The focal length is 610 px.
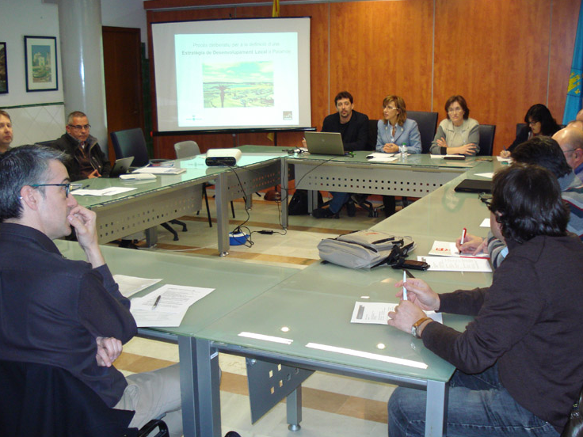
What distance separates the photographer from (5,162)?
169cm

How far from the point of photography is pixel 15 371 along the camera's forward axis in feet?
4.80

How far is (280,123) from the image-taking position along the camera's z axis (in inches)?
293

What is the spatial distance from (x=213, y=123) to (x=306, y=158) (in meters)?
2.12

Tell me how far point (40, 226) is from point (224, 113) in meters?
5.91

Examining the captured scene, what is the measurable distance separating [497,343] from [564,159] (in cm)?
143

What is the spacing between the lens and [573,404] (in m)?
1.58

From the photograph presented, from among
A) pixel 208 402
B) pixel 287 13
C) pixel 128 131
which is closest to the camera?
pixel 208 402

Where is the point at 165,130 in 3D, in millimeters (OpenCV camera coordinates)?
(-1582, -1106, 7628)

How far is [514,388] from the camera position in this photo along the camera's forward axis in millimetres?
1657

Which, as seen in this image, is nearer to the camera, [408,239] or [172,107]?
[408,239]

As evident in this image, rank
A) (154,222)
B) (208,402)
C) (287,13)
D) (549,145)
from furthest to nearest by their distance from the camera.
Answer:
1. (287,13)
2. (154,222)
3. (549,145)
4. (208,402)

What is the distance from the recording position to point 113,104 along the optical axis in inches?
316

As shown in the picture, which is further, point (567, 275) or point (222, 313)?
point (222, 313)

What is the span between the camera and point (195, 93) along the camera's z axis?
24.4 feet

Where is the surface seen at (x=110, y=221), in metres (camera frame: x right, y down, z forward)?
(-1.19, 0.02, 4.03)

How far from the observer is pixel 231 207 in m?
6.48

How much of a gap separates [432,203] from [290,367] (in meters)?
1.83

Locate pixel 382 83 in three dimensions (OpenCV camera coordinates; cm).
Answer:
(107, -159, 715)

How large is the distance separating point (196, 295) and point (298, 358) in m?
0.60

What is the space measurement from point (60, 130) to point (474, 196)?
5.02m

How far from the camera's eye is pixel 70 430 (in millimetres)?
1491

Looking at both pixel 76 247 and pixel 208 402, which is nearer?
pixel 208 402
